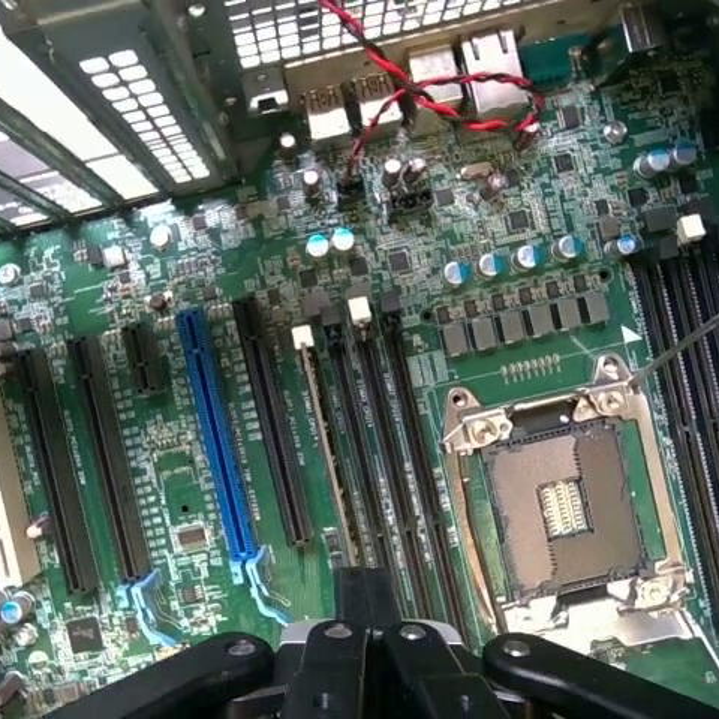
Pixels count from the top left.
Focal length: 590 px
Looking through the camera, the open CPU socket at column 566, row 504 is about 215 mm away.
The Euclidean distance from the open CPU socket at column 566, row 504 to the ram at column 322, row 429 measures 94 mm.
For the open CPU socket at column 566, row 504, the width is 77 mm.
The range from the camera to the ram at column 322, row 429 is 213 mm.
